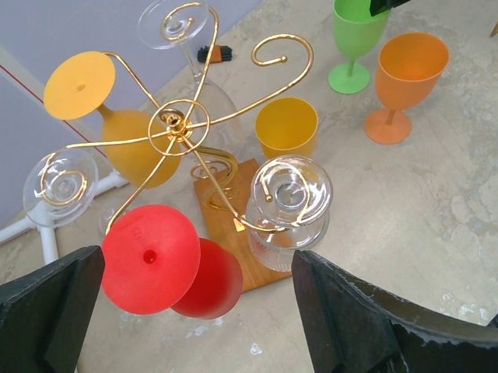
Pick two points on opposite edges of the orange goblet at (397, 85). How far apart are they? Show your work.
True size ≈ 18.1 cm
Endpoints: (370, 137), (427, 33)
Size in pixels = √((427 - 370)² + (137 - 33)²) = 119 px
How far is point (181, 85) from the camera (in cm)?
73.2
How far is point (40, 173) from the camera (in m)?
0.276
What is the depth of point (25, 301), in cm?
8.3
